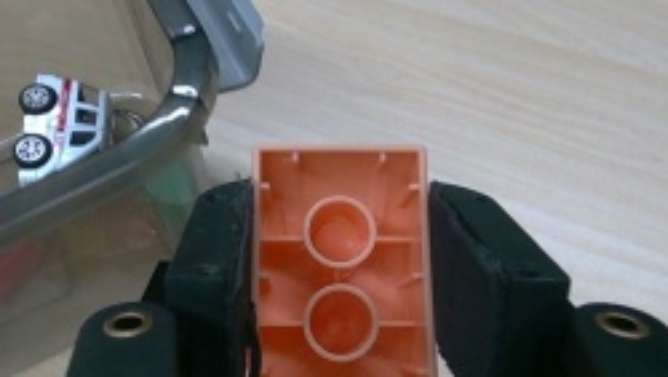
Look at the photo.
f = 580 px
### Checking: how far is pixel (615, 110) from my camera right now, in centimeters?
30.1 cm.

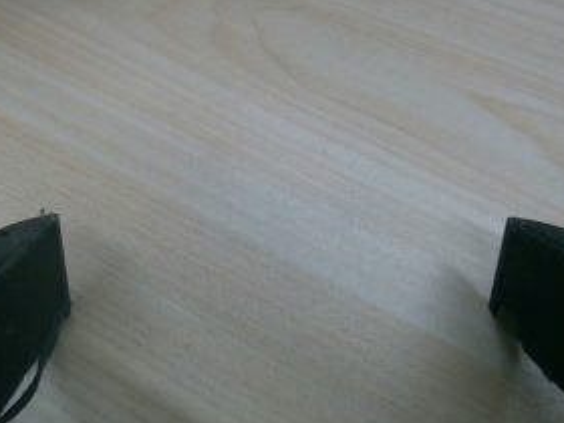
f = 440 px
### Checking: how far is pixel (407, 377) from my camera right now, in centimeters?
9.4 cm.

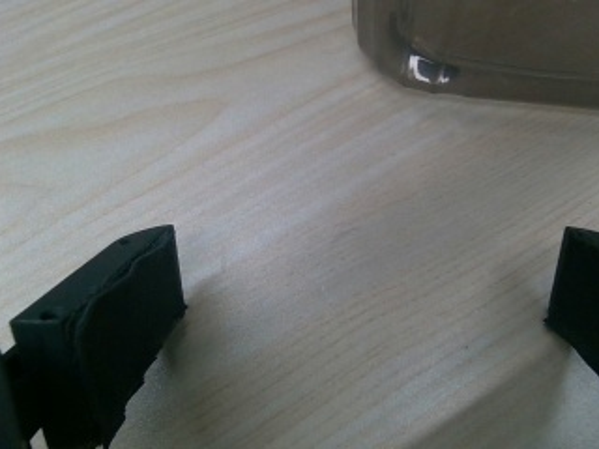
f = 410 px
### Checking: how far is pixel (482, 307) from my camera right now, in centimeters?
10.0 cm.

